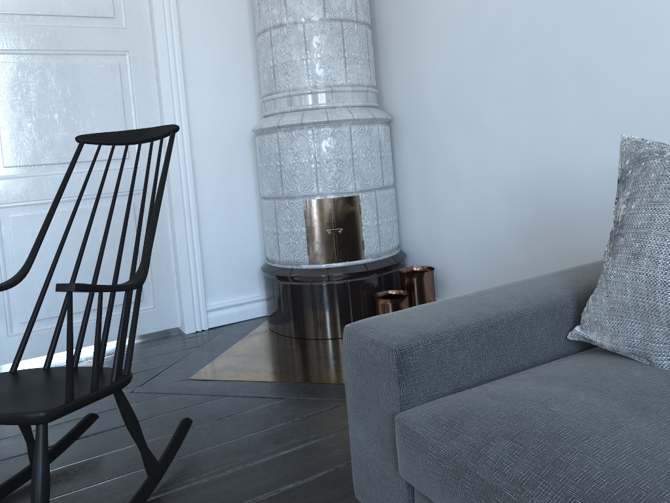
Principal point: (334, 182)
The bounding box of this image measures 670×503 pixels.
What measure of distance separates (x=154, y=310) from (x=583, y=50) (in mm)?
2366

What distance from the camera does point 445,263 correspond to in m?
2.77

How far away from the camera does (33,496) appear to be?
3.77 ft

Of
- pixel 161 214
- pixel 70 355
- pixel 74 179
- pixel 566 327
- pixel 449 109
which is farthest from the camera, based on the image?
pixel 161 214

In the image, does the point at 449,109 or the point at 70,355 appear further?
the point at 449,109

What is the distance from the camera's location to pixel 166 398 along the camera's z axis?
2181 mm

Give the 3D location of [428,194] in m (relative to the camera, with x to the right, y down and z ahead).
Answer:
(0.46, 0.06, 2.84)

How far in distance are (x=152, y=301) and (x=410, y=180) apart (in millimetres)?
1486

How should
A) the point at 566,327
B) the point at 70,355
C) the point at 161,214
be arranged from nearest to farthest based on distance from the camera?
1. the point at 70,355
2. the point at 566,327
3. the point at 161,214

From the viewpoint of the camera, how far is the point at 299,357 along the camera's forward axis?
8.22 ft

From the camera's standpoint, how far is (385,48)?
3.04 m

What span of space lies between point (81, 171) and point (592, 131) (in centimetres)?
232

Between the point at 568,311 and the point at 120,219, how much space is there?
230 centimetres

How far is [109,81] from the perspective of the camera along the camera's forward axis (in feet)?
9.58

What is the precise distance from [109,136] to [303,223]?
42.3 inches

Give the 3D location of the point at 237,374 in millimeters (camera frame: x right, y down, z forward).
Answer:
(-400, 786, 2358)

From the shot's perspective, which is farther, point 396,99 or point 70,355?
point 396,99

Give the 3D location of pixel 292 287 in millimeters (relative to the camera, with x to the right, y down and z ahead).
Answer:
(-202, 501, 2764)

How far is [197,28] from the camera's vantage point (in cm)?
309

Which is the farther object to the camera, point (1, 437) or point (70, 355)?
point (1, 437)

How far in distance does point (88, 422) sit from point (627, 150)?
1.77m

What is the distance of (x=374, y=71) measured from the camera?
2.99 meters

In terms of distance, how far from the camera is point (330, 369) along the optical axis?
2.32 m
